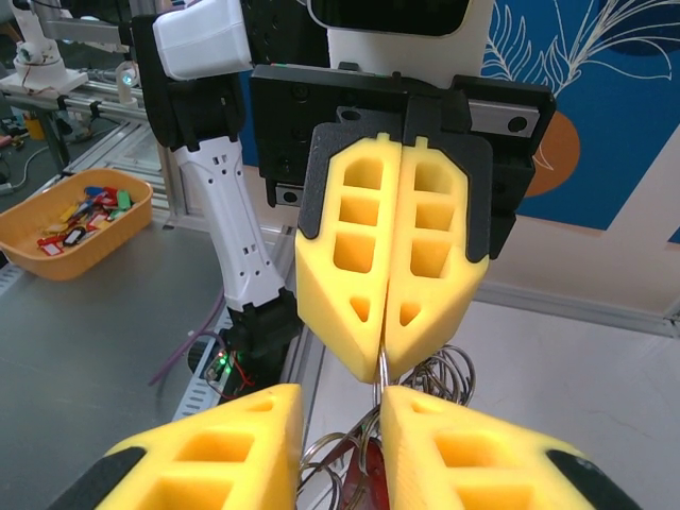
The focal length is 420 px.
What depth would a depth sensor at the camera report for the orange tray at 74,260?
65.0 cm.
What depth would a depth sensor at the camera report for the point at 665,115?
59.6 cm.
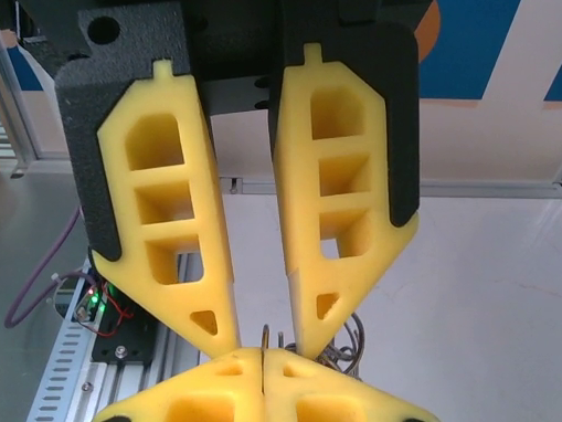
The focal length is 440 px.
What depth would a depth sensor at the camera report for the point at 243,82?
12.3 cm.
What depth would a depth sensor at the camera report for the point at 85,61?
8.1 cm.
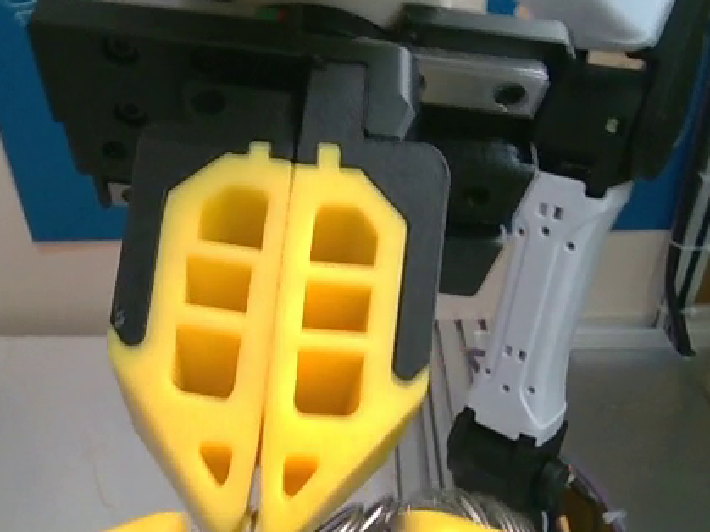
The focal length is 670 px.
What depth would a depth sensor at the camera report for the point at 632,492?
64.1 cm.
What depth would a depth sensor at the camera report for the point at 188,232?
10.5 cm.
